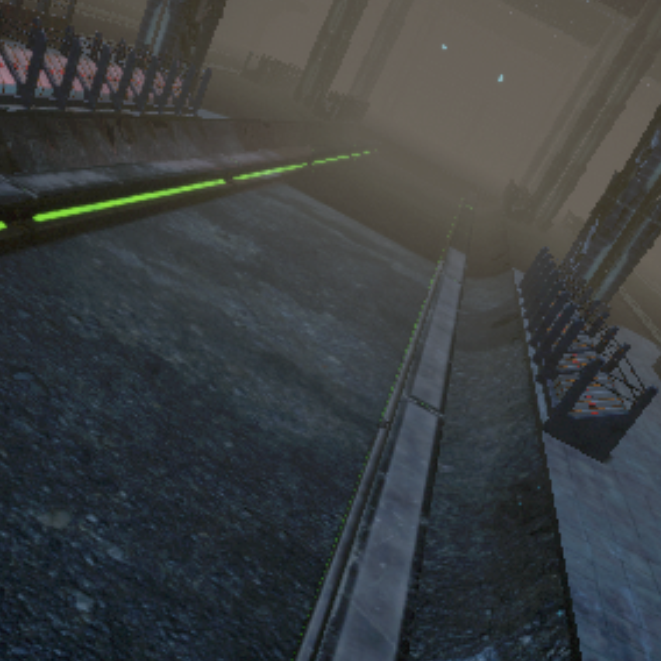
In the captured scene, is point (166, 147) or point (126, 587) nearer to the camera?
point (126, 587)

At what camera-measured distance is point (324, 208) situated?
2495cm

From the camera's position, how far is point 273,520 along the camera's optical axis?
7.66 metres

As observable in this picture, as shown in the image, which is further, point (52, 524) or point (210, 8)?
point (210, 8)

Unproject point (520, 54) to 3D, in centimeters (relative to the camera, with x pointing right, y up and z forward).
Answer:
(1708, 2443, 7428)

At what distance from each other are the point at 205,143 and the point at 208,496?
16.5 metres

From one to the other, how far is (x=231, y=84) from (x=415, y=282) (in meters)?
16.9

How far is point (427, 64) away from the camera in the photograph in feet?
249

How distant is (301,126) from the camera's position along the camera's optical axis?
112 ft

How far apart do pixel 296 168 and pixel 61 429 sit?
71.3ft

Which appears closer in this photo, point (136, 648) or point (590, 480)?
point (136, 648)

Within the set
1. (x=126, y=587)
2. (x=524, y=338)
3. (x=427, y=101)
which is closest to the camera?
(x=126, y=587)

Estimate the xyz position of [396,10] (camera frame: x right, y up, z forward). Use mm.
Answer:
(4155, 20475, 53428)

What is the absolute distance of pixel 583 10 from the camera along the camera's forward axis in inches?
2012

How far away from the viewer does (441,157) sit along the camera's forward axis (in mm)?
58537

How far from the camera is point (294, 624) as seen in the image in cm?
631

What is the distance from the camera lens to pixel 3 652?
4.70 metres

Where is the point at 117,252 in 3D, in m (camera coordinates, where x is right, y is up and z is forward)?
(-3.59, 1.23, 12.65)

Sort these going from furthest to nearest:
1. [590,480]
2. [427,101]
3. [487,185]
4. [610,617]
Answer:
1. [427,101]
2. [487,185]
3. [590,480]
4. [610,617]

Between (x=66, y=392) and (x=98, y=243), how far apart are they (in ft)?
16.9

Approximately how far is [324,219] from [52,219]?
12.1m

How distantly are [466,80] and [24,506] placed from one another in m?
75.1

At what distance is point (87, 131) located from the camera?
51.4ft
